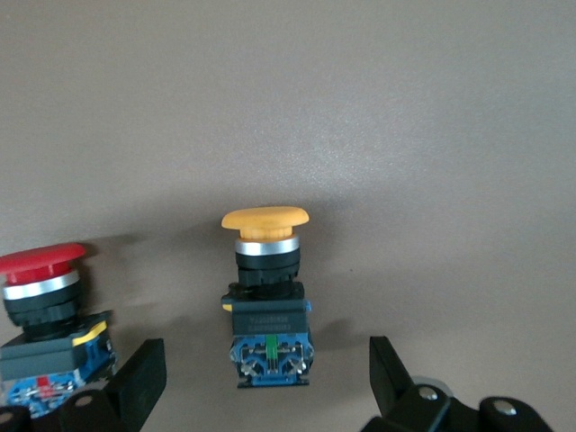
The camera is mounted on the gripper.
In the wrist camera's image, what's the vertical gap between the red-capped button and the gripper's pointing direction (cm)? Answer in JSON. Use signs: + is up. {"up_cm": 3.9}
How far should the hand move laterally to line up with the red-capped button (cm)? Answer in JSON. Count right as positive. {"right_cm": -10.4}
